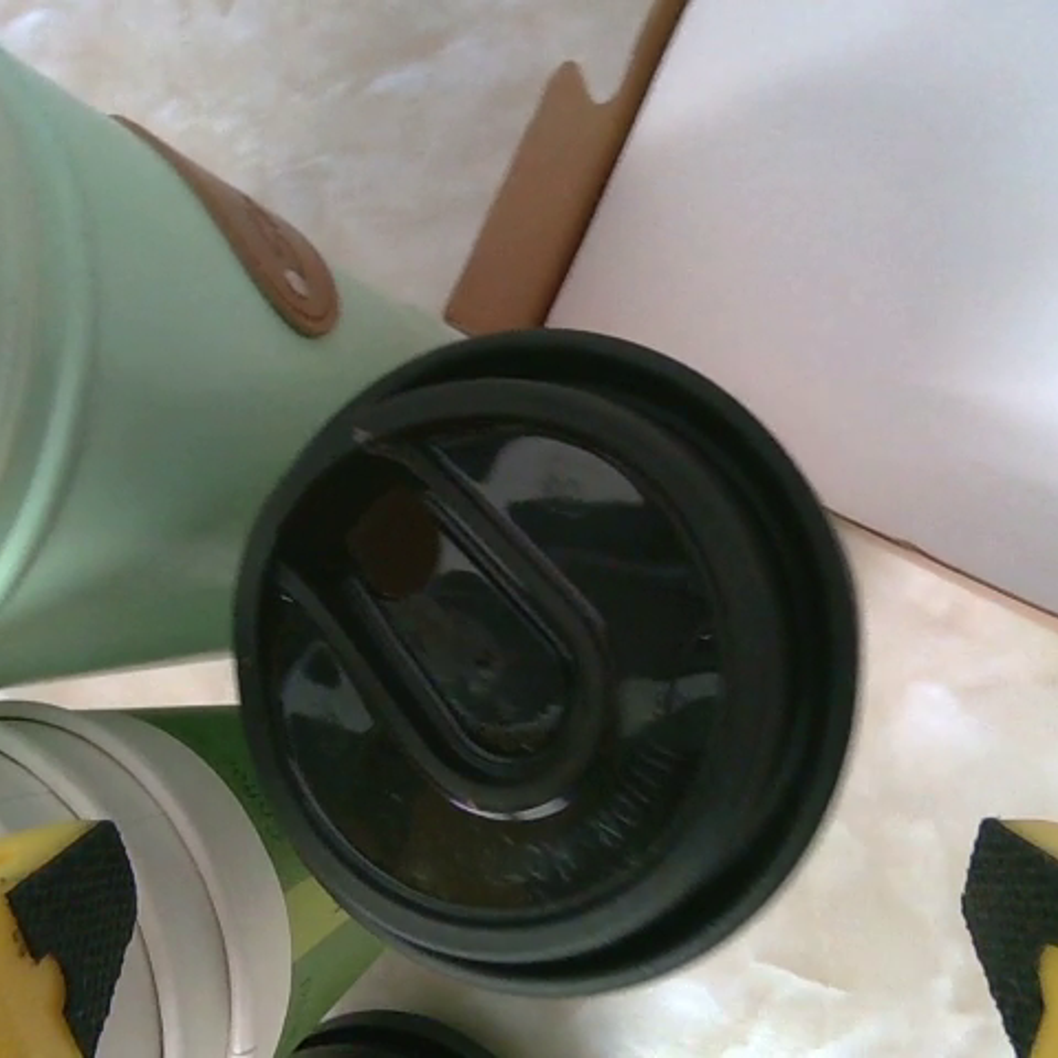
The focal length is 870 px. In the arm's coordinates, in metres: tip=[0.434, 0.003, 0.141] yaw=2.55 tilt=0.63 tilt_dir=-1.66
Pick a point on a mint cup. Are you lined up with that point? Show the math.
Mint cup: pixel (42, 397)
Where the gripper would land if it went straight down: (576, 846)
Error right in the image ≈ -0.061 m
Error up in the image ≈ 0.054 m
Image right, in the arm's axes = (cos(yaw), sin(yaw)) = (cos(2.55), sin(2.55)) = (-0.830, 0.558)
Image up, in the arm's axes = (-sin(yaw), cos(yaw)) = (-0.558, -0.830)
Move = error right × image right + error up × image up = -0.061 × (-0.830, 0.558) + 0.054 × (-0.558, -0.830) = (0.020, -0.079) m
Goal = tip + move = (0.434, 0.003) + (0.020, -0.079) = (0.454, -0.076) m
Distance to move = √(0.020² + (-0.079)²) = 0.081 m
Lined up (within 0.02 m)? 0.081 ≥ 0.02, so no
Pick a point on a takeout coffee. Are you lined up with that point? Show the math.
Takeout coffee: pixel (547, 664)
Where the gripper would land if it went straight down: (576, 846)
Error right in the image ≈ -0.002 m
Error up in the image ≈ 0.021 m
Image right, in the arm's axes = (cos(yaw), sin(yaw)) = (cos(2.55), sin(2.55)) = (-0.830, 0.558)
Image up, in the arm's axes = (-sin(yaw), cos(yaw)) = (-0.558, -0.830)
Move = error right × image right + error up × image up = -0.002 × (-0.830, 0.558) + 0.021 × (-0.558, -0.830) = (-0.010, -0.019) m
Goal = tip + move = (0.434, 0.003) + (-0.010, -0.019) = (0.424, -0.016) m
Distance to move = √((-0.010)² + (-0.019)²) = 0.021 m
Lined up (within 0.02 m)? 0.021 ≥ 0.02, so no
